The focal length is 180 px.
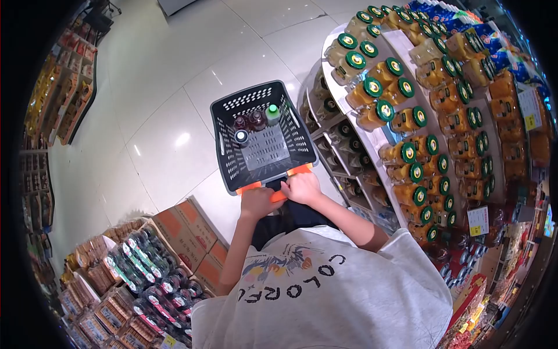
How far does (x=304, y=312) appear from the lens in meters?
0.166

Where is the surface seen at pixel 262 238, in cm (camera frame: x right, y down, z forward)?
(-8.5, 16.7, 49.2)

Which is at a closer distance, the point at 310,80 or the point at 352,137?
the point at 352,137

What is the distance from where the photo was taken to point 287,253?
0.329 m

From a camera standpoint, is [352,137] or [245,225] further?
[352,137]

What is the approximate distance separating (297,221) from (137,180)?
5.224 feet

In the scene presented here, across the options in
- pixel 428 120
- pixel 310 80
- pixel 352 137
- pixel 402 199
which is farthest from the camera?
pixel 310 80

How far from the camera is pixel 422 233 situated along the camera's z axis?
22.85 inches

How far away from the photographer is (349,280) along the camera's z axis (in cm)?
19.7

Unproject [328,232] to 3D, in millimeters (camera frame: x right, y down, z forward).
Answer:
(82, 116, 383)

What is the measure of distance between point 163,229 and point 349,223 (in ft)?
3.017

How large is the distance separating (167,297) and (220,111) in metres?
1.003

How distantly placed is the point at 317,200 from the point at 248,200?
0.168 m

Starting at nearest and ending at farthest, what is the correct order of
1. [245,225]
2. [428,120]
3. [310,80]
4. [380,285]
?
[380,285]
[245,225]
[428,120]
[310,80]

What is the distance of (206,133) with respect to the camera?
51.33 inches

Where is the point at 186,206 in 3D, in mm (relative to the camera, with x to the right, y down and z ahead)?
(-771, 189, 1127)

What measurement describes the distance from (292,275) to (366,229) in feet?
0.715

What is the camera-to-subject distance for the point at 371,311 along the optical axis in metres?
0.144

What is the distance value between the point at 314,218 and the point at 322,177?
0.946 meters

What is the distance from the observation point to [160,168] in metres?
1.219

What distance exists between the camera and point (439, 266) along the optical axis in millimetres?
515

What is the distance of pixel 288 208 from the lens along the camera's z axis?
0.544 metres

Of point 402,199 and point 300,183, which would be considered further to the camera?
point 402,199
